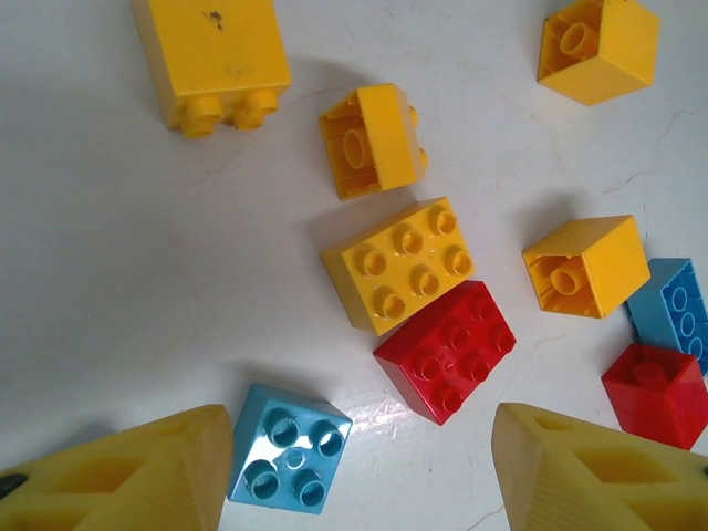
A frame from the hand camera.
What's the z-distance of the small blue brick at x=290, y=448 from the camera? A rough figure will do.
I'd estimate 13 centimetres.
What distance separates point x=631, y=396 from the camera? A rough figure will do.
22 centimetres from the camera.
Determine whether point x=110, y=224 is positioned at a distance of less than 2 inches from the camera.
Nope.
